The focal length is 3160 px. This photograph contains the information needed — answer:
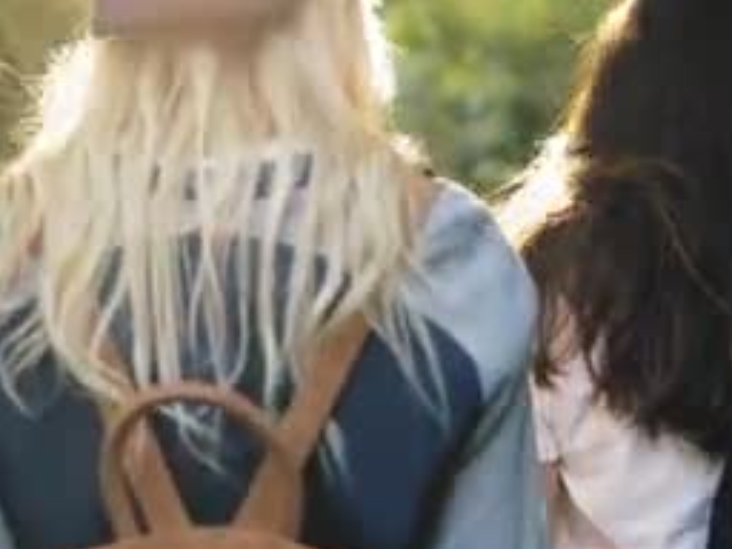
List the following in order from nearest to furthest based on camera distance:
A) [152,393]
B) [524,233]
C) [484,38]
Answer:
[152,393] < [524,233] < [484,38]

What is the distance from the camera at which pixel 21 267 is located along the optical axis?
296 cm

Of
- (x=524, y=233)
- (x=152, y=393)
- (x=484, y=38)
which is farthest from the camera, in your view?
(x=484, y=38)

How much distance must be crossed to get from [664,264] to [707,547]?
0.33m

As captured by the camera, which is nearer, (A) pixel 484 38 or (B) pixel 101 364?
(B) pixel 101 364

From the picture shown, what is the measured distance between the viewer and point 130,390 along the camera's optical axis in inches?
113

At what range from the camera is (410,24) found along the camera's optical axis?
1594 cm

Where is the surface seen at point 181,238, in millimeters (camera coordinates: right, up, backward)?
(-170, 33, -2920)

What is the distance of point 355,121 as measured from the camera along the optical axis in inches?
117

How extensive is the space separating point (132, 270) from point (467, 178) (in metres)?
8.20

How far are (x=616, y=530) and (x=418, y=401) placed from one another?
0.70 meters

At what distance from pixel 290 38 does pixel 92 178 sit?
23cm

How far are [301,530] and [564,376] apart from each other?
30.7 inches

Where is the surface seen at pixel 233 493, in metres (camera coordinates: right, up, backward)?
(-0.12, -0.20, -2.88)

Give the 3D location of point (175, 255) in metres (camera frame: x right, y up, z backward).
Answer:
(-0.18, 0.02, -2.91)

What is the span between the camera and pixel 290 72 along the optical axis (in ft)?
9.77

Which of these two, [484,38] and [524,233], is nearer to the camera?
[524,233]

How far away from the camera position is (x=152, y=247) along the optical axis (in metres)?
2.91

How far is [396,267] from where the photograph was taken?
2.92 metres

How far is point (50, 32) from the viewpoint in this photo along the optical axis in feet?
20.8

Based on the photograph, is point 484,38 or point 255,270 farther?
point 484,38

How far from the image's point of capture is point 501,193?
4201 mm

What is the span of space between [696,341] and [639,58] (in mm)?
400
